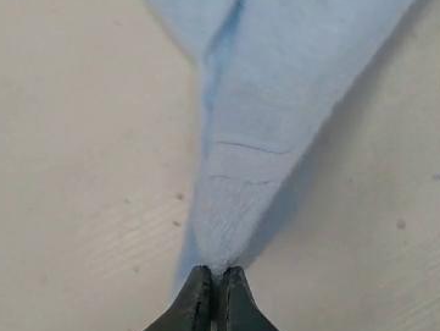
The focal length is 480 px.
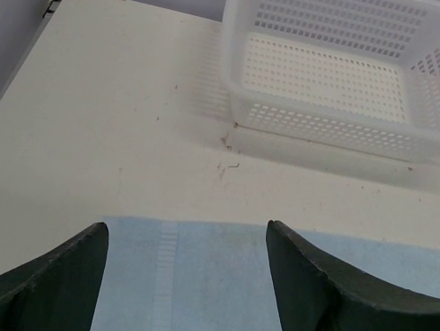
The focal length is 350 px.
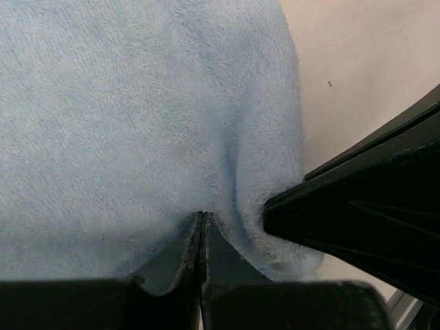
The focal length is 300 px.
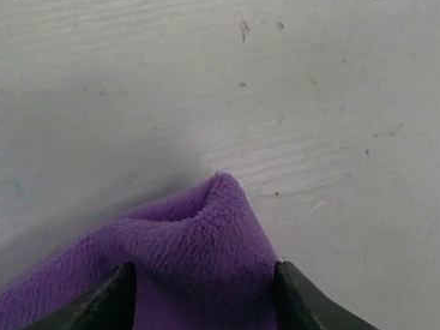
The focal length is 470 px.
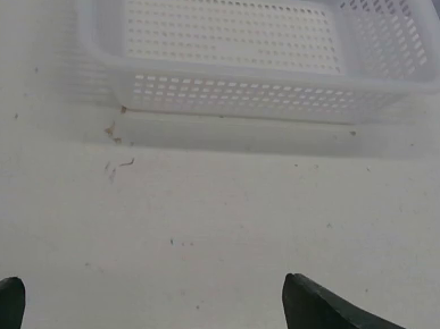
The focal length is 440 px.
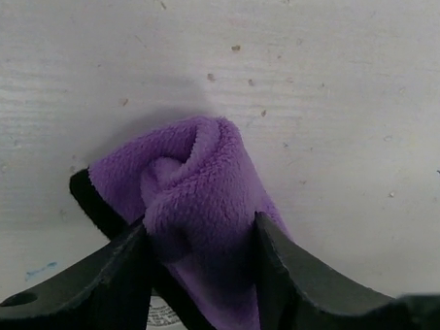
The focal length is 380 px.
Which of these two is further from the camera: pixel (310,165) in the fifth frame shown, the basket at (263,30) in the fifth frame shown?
The basket at (263,30) in the fifth frame shown, by depth.
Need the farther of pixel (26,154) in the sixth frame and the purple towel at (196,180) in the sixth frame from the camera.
Farther: pixel (26,154) in the sixth frame
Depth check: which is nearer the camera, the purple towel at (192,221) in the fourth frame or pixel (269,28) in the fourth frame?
Pretty sure it's the purple towel at (192,221) in the fourth frame.
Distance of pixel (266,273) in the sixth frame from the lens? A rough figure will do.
Pixel (266,273) in the sixth frame sits about 10 centimeters away.
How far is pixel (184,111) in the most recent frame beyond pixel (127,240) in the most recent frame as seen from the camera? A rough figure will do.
5 centimeters, approximately.
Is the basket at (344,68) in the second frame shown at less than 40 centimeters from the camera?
nope
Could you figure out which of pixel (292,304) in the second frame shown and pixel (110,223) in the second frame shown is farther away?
Pixel (110,223) in the second frame shown is deeper.
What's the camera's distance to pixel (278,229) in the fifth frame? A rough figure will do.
It's about 43 centimeters away.
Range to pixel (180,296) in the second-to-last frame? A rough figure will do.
It's roughly 37 centimeters from the lens.
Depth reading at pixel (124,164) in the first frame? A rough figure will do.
That's 28 centimeters.
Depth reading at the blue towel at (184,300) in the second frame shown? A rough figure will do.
That's 36 centimeters.
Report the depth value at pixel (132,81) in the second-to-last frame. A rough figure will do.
That's 39 centimeters.
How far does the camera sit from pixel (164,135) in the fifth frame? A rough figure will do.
Roughly 45 centimeters from the viewpoint.
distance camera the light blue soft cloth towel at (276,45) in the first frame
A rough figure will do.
Maybe 26 centimeters.
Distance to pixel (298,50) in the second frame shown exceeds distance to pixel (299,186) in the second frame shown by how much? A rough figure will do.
12 centimeters behind.
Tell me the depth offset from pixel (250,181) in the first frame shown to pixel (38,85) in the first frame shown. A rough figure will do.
Pixel (38,85) in the first frame shown is farther by 6 centimeters.
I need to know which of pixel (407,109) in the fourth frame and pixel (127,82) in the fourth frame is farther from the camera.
Pixel (407,109) in the fourth frame, it's more distant.
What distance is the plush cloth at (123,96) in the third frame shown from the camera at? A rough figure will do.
That's 14 centimeters.
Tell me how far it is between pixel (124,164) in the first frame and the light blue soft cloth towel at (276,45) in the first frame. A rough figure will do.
Around 11 centimeters.
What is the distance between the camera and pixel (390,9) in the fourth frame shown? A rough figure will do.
The camera is 20 centimeters from pixel (390,9) in the fourth frame shown.
